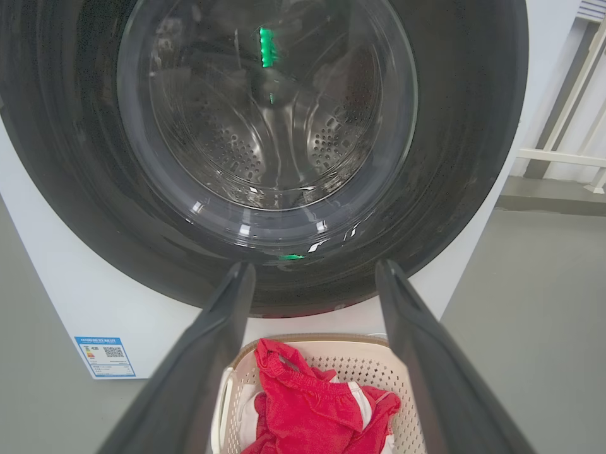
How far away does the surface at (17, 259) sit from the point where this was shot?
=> 27.7 inches
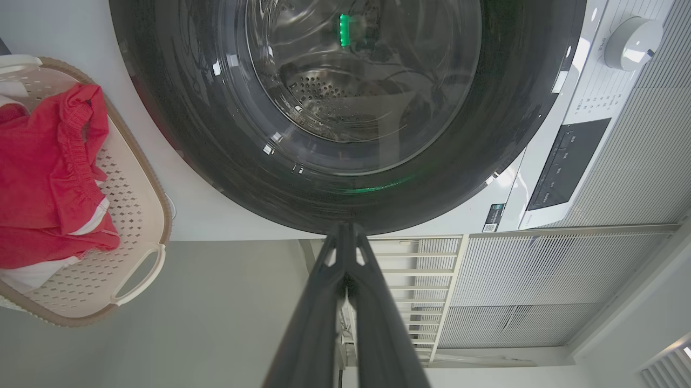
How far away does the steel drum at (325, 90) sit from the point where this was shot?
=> 14.7 inches
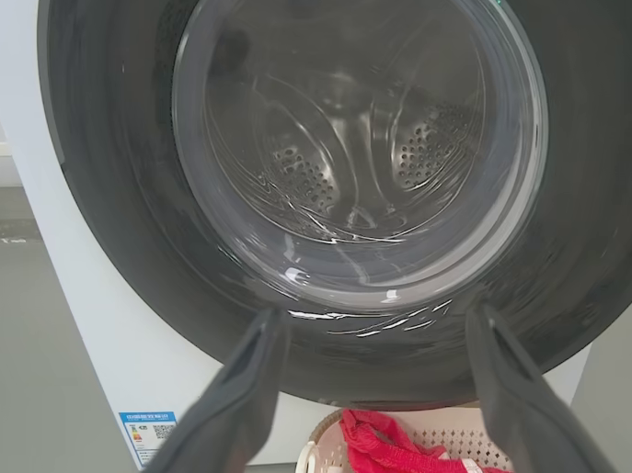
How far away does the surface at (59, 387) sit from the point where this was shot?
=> 29.2 inches
